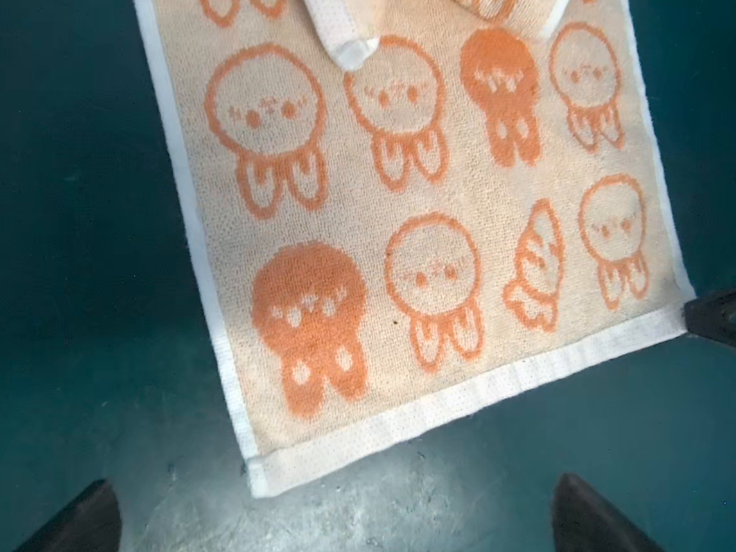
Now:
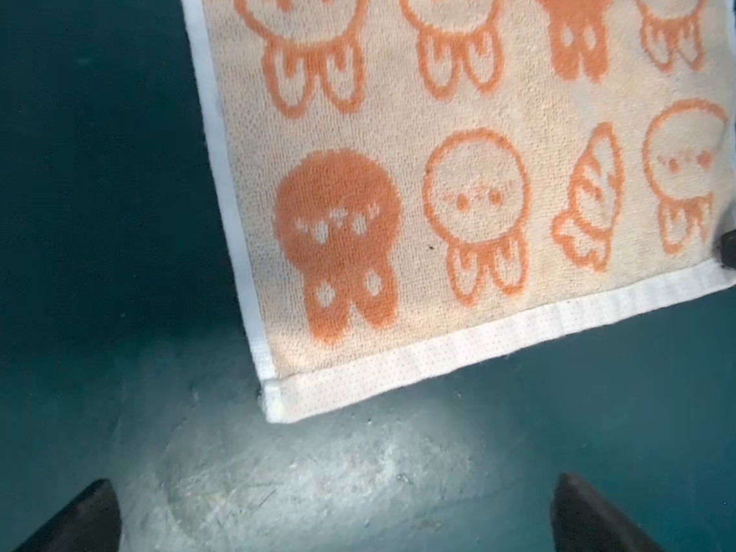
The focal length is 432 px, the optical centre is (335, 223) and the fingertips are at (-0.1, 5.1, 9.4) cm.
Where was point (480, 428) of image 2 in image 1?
[444, 486]
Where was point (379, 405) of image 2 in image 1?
[348, 471]
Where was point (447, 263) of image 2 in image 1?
[411, 334]
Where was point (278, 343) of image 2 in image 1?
[260, 422]
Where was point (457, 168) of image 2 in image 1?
[414, 249]
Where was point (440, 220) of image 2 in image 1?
[401, 296]
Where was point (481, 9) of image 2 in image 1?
[426, 112]
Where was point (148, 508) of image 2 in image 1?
out of view
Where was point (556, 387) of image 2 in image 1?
[515, 440]
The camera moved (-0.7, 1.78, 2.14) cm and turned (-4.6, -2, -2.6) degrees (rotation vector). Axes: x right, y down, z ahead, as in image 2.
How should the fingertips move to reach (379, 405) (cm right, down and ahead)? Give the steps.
In image 1: (348, 471)
Lens distortion: small, but non-square pixels can throw off triangulation
Depth ≈ 16.7 cm
Right of the camera ≈ 1.7 cm
Down from the camera ≈ 6.6 cm
Offset = (right, down, depth) - fingertips = (1.7, 6.6, 16.7) - (-0.1, 5.1, 9.4) = (1.8, 1.5, 7.3) cm
If I closed now, would that point be between the fingertips? no
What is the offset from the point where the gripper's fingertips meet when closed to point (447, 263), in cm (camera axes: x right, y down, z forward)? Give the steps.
In image 1: (411, 334)
Lens distortion: small, but non-square pixels can throw off triangulation
Depth ≈ 17.1 cm
Right of the camera = (x - centre x) * depth / focal length = (447 - 335) * 17.1 / 432 = 4.4 cm
Down from the camera = (y - centre y) * depth / focal length = (263 - 223) * 17.1 / 432 = 1.6 cm
Offset = (right, down, depth) - fingertips = (4.4, 1.6, 17.1) - (-0.1, 5.1, 9.4) = (4.5, -3.5, 7.7) cm
If I closed now, would that point be between the fingertips? no
